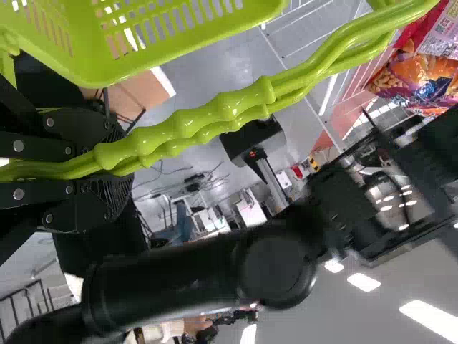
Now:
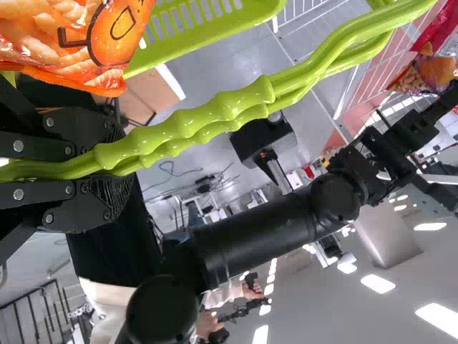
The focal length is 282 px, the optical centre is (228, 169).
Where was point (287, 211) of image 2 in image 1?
moved
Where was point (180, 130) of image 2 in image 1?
moved
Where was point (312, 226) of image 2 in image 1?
moved
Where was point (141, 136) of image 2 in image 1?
moved
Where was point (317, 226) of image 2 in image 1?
moved
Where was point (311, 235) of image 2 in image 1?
moved
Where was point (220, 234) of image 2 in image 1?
moved
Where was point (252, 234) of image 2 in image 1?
moved
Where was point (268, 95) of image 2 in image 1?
moved
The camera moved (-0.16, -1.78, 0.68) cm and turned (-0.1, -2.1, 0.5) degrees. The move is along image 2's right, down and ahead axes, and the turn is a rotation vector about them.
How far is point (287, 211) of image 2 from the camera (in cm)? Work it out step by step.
Match in image 1: it moved, so can't triangulate
Depth by eye ~ 37.0 cm
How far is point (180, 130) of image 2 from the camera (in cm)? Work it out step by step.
Match in image 1: it moved, so can't triangulate
Depth by eye ~ 14.8 cm
